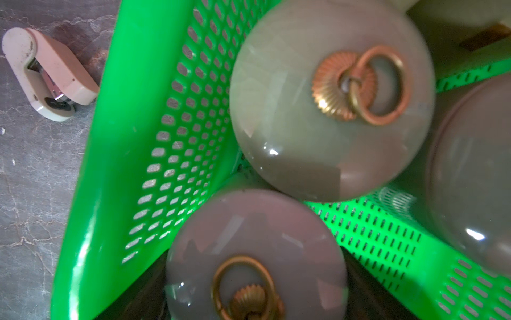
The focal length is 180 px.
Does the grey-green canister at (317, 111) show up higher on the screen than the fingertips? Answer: yes
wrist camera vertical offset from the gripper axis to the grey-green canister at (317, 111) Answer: 0.072 m up
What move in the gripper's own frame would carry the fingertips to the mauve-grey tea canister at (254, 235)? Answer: 0.000 m right; 0.034 m up; 0.015 m back
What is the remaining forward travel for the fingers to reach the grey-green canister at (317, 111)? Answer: 0.007 m
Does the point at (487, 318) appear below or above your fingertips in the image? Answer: below
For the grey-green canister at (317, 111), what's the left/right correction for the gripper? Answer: 0.025 m right
